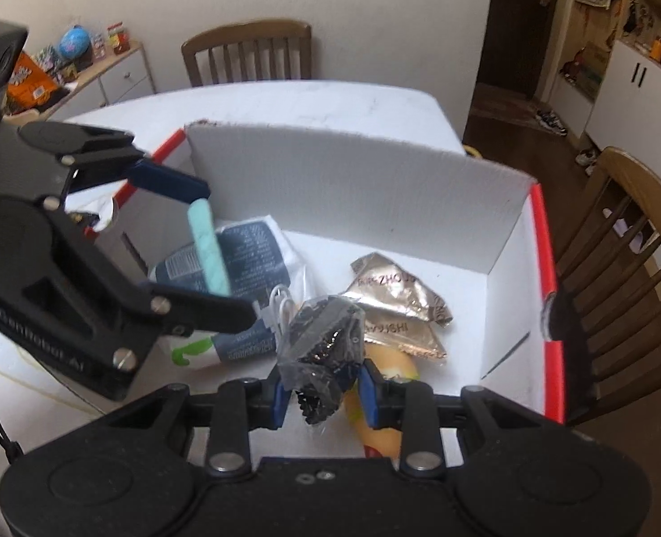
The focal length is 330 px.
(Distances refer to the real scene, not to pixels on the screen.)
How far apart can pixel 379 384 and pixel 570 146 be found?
272.0 cm

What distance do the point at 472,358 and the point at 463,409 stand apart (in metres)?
0.163

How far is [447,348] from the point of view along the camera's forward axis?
0.773ft

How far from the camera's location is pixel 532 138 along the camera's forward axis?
6.259 feet

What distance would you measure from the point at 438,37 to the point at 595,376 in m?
1.130

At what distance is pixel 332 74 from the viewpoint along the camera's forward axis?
109.0 centimetres

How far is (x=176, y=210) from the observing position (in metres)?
0.262

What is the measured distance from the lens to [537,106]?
218.4 cm

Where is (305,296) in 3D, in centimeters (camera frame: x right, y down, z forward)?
(-1.8, 1.9, 23.2)

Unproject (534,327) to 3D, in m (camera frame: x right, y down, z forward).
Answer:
(0.106, 0.029, 0.148)

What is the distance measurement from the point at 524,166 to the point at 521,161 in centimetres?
4.1

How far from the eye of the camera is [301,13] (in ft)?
2.952

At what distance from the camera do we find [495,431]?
61 mm

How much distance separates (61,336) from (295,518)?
7.6 cm

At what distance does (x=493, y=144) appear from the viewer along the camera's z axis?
1805 millimetres

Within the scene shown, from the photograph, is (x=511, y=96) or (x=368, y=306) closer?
(x=368, y=306)

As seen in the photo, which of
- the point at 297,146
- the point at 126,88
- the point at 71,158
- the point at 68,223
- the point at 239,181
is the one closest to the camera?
the point at 68,223

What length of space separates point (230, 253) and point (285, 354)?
0.126 meters

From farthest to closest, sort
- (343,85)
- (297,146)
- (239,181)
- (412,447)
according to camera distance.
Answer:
(343,85), (239,181), (297,146), (412,447)

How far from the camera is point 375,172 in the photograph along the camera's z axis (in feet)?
0.770

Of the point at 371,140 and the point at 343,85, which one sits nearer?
the point at 371,140

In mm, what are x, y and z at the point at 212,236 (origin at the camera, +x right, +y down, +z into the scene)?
(-63, -18, 172)

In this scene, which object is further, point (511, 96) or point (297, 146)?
point (511, 96)
